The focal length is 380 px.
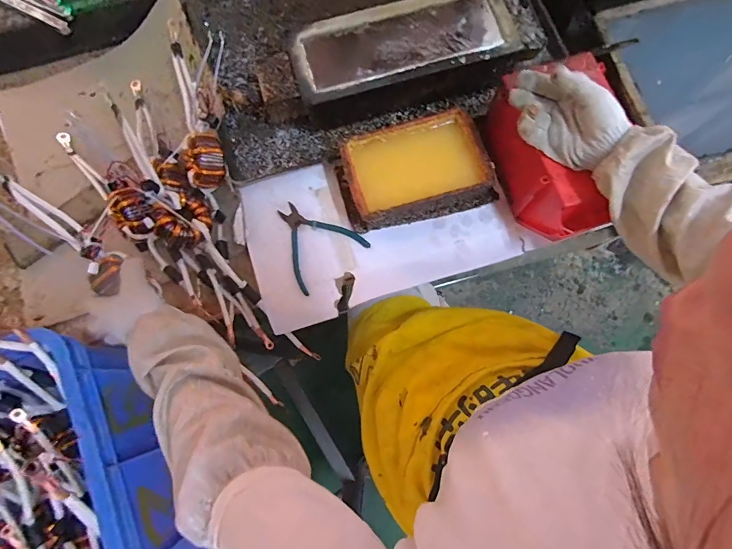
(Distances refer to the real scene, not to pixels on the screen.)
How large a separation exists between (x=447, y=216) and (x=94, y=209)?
578 millimetres

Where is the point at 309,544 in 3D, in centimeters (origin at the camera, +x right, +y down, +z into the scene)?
(-3.2, 15.3, 21.3)

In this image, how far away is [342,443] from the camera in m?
1.08

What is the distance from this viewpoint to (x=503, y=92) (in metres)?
0.54

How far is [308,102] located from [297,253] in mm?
229

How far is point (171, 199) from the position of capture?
1.807 feet

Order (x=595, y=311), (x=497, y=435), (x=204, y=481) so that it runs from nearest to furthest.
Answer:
(x=497, y=435) → (x=204, y=481) → (x=595, y=311)

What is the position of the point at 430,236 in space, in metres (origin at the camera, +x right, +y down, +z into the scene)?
(0.099, -0.059, 0.585)

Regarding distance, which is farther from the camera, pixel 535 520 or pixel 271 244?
pixel 271 244

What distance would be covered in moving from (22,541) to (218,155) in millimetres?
551

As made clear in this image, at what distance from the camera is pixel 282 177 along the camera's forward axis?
613 mm

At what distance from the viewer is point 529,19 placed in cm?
58.3

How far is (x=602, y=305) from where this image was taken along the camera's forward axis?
1.36 metres

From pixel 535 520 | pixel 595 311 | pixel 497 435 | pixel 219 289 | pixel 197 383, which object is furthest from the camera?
pixel 595 311

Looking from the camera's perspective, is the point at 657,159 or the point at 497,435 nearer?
the point at 497,435

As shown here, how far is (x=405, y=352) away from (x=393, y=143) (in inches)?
12.42

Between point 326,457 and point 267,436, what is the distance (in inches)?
28.92

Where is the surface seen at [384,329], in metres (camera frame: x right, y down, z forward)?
(0.029, 0.087, 0.601)

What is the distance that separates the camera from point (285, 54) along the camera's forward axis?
1.920 ft

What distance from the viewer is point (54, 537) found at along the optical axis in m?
0.48

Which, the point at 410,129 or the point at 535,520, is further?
the point at 410,129

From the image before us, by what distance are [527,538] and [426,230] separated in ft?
1.49

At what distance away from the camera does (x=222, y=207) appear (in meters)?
0.63
